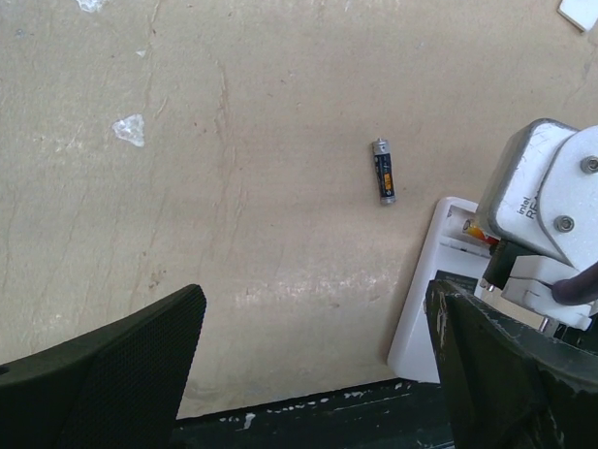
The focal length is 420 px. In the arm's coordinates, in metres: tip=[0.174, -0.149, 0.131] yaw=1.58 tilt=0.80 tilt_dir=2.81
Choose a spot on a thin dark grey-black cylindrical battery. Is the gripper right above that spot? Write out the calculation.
Thin dark grey-black cylindrical battery: at (380, 145)
Going straight down, the gripper lands at: (265, 239)
Offset right in the image ≈ 0.074 m
Offset up in the image ≈ 0.059 m
Image right, in the arm's axes = (cos(yaw), sin(yaw)) = (cos(1.58), sin(1.58)) = (-0.009, 1.000)
Image up, in the arm's axes = (-sin(yaw), cos(yaw)) = (-1.000, -0.009)
Move = offset right × image right + offset up × image up = 0.074 × (-0.009, 1.000) + 0.059 × (-1.000, -0.009) = (-0.060, 0.073) m
New position = tip + move = (0.174, -0.149) + (-0.060, 0.073) = (0.114, -0.076) m
Distance to move = √((-0.060)² + 0.073²) = 0.094 m
Lined up (within 0.02 m)? 0.094 ≥ 0.02, so no
